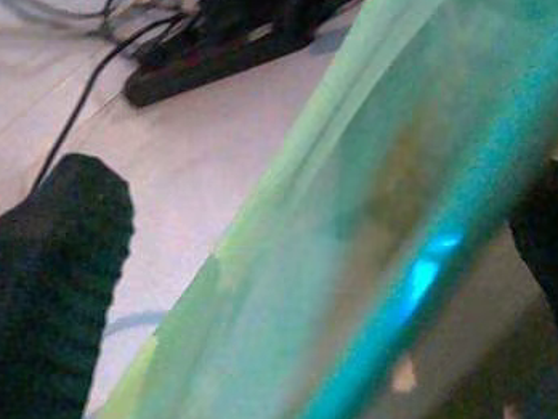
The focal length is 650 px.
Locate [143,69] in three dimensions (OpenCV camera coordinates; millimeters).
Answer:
(-137, -141, 641)

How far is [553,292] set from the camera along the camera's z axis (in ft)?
0.287

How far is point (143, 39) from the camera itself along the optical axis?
71.3 centimetres

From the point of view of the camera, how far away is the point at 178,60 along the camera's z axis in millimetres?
607

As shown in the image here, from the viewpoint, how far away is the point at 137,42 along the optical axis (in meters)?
0.715

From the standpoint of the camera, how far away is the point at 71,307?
78mm

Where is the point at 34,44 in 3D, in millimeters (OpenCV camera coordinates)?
(-268, -181, 691)

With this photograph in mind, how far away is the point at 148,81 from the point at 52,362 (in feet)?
1.913

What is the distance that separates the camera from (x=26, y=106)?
2.321 feet

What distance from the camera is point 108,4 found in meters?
0.708

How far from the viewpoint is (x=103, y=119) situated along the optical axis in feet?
2.355

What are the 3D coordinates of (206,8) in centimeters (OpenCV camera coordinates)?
(-6.1, -16.6, 52.0)

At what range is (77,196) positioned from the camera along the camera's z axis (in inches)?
3.42
